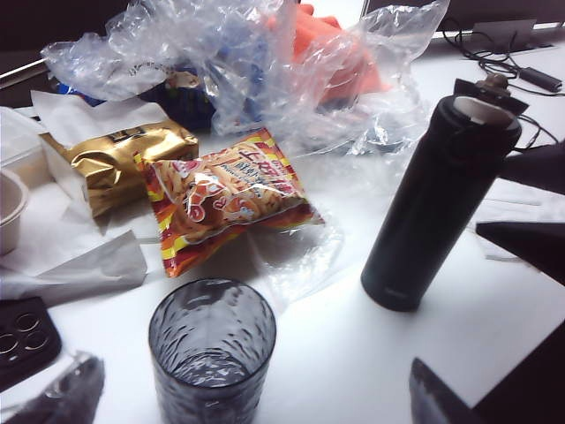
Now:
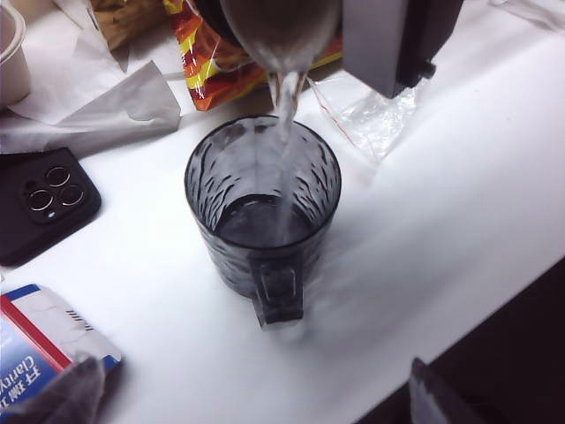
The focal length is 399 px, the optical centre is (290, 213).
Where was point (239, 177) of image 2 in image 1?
[193, 328]
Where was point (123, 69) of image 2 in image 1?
[102, 232]
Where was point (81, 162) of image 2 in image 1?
[50, 310]
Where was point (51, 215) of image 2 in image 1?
[13, 358]
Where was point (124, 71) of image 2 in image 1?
[103, 235]
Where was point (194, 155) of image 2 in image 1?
[159, 308]
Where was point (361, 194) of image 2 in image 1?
[298, 347]
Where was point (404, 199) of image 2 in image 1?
[335, 352]
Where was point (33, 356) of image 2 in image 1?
out of view
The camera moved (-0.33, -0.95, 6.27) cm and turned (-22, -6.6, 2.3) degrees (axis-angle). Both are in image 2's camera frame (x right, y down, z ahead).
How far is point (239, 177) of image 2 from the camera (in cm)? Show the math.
Same point in image 1: (193, 328)
Lens distortion: small
Corrected for the turn = (193, 328) rotated by (22, 6.6, -2.3) degrees = (245, 173)
Parallax in x = 245 - 239 = 6 px, too small to triangulate
Depth by eye ~ 25.2 cm
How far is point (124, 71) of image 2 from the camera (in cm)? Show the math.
Same point in image 1: (103, 235)
Lens distortion: small
Corrected for the turn = (103, 235) rotated by (22, 6.6, -2.3) degrees = (147, 86)
Parallax in x = 147 - 124 = 23 px
Pixels from centre = 147 - 290 = -143 px
Depth = (focal length * move right - pixels from centre * move ahead) / parallax = (399 * (-0.33) - (-143) * 6.27) / 23 = (-131.67 - (-896.61)) / 23 = 764.94 / 23 = 33.3 cm
